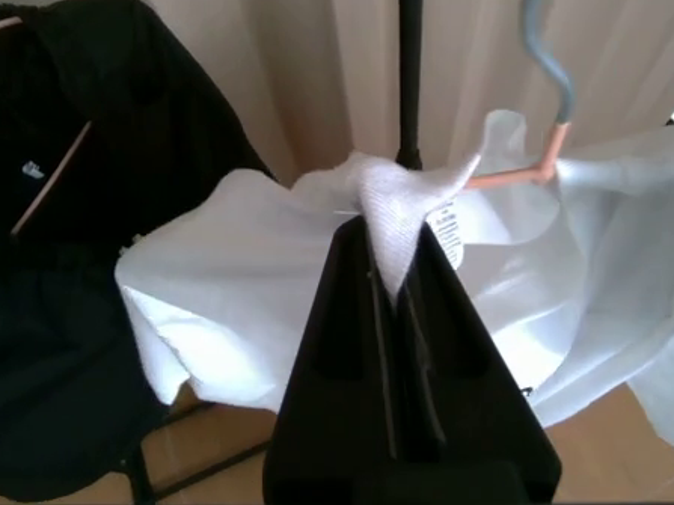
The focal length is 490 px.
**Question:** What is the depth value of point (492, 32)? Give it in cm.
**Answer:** About 74.6cm.

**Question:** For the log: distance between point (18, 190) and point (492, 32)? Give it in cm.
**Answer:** Around 67.8cm, point to point.

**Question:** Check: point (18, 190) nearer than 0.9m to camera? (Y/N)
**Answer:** Y

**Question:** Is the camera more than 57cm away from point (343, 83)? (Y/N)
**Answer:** Y

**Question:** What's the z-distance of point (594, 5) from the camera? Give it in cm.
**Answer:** 76.8cm from the camera.

